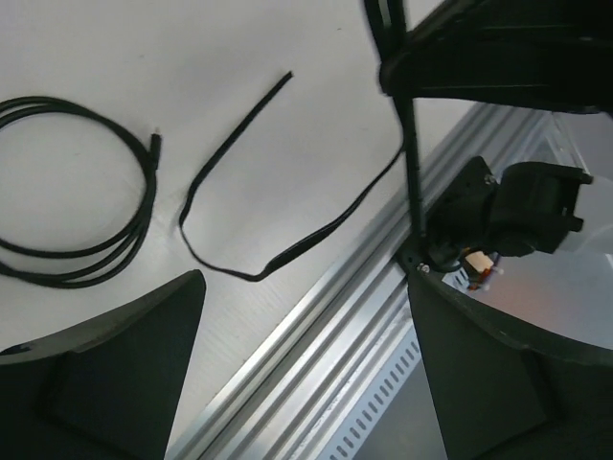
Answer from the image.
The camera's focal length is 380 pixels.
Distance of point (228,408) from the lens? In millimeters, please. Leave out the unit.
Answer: 346
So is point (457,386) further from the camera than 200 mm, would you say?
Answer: No
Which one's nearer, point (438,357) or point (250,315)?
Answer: point (438,357)
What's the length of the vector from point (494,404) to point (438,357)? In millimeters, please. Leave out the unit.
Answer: 35
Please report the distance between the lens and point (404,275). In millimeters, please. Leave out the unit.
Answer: 439
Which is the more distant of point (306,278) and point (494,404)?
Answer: point (306,278)
